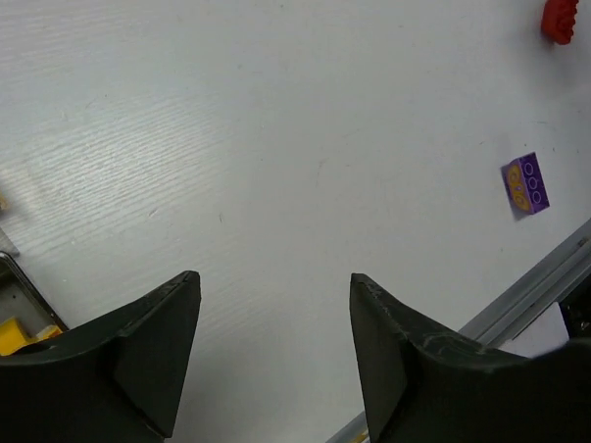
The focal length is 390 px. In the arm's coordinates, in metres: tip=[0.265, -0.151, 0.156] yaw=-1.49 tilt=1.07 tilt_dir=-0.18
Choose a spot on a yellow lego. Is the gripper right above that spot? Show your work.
Yellow lego: pixel (6, 340)
Spot straight below the gripper: (195, 284)
Gap right in the image ~ -0.108 m
Gap up in the image ~ -0.031 m
Image right, in the arm's axes = (cos(yaw), sin(yaw)) = (cos(-1.49), sin(-1.49)) = (0.081, -0.997)
Image up, in the arm's axes = (-sin(yaw), cos(yaw)) = (0.997, 0.081)
Move = gap right * image right + gap up * image up = -0.108 * (0.081, -0.997) + (-0.031) * (0.997, 0.081) = (-0.040, 0.105) m
New position = tip + move = (0.265, -0.151) + (-0.040, 0.105) = (0.225, -0.046) m
Distance to move = sqrt((-0.040)**2 + 0.105**2) = 0.112 m
Lined up (within 0.02 m)? 0.112 >= 0.02, so no
